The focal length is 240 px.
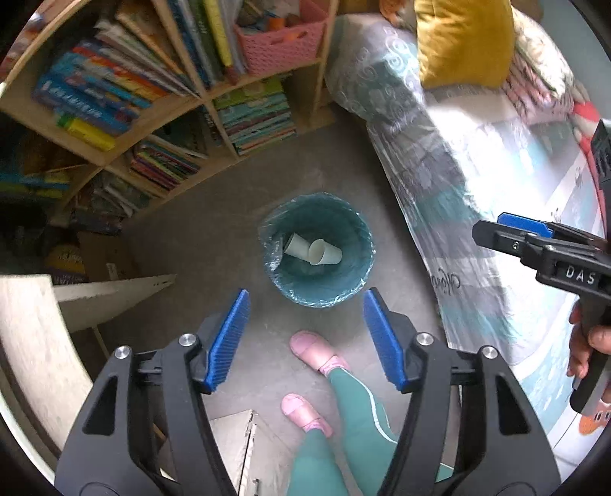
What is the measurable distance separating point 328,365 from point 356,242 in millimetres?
407

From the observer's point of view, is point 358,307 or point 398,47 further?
point 358,307

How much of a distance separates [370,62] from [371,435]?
799 millimetres

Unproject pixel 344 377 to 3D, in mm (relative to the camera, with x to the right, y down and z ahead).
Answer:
(104, 382, 570)

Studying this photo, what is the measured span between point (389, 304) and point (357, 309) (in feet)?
0.400

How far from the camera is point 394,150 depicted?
55.1 cm

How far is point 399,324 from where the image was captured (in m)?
0.085

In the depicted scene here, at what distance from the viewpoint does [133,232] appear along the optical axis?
28.24 inches

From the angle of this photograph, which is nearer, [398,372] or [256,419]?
[398,372]

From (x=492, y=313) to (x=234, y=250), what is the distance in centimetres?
77.5

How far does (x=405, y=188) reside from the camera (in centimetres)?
59.1

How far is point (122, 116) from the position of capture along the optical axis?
0.344 m

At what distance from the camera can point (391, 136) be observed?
529 mm

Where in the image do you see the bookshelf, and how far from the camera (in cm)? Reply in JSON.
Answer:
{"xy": [206, 97], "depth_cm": 40.3}

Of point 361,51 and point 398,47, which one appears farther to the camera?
point 361,51

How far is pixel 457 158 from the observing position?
1.229ft

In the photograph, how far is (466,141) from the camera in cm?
36.4

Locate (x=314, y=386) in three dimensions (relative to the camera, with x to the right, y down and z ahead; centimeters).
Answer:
(2.6, 51.9, 71.8)
